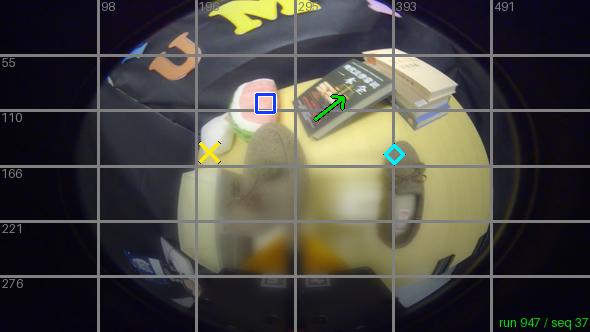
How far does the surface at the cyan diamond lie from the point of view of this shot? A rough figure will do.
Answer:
26 centimetres.
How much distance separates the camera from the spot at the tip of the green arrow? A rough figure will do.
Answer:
31 centimetres.
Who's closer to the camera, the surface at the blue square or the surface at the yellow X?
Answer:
The surface at the blue square.
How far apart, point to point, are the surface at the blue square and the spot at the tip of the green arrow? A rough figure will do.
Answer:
23 centimetres.
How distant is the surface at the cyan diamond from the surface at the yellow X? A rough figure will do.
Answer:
58 centimetres.
